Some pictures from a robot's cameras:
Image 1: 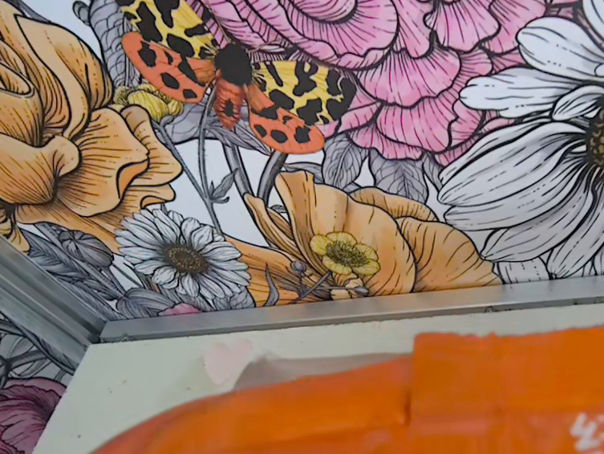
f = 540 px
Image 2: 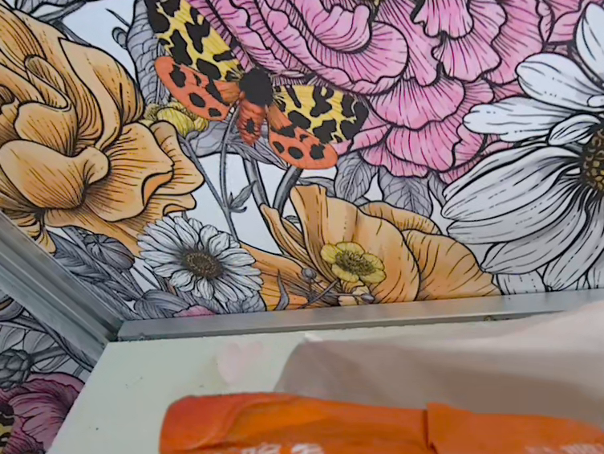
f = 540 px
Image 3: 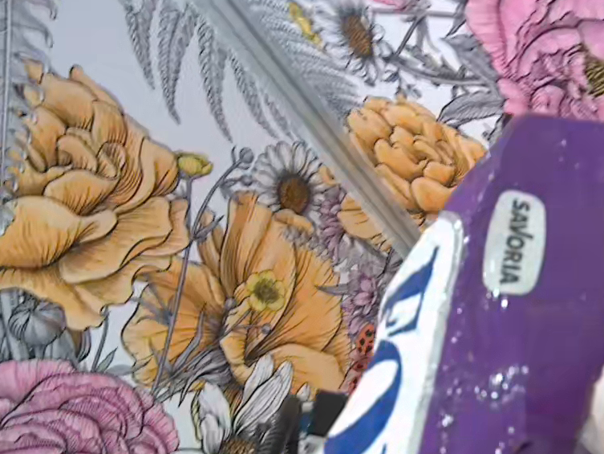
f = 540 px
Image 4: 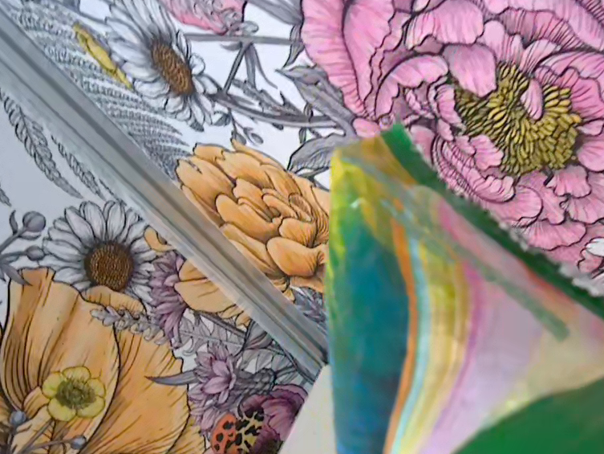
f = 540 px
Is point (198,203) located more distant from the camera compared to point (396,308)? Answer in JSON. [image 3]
{"estimate": true}
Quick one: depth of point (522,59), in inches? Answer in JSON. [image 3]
{"estimate_in": 21.3}
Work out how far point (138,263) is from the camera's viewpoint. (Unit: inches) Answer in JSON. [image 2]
{"estimate_in": 25.7}
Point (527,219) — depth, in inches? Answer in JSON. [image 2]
{"estimate_in": 16.8}
